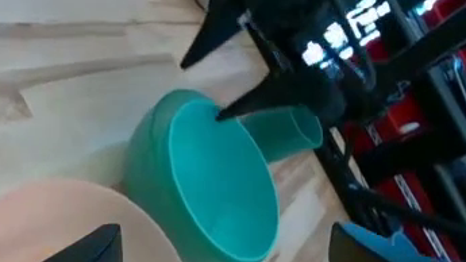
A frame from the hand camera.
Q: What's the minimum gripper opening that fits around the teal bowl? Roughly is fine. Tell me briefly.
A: The width of the teal bowl is 16 cm.
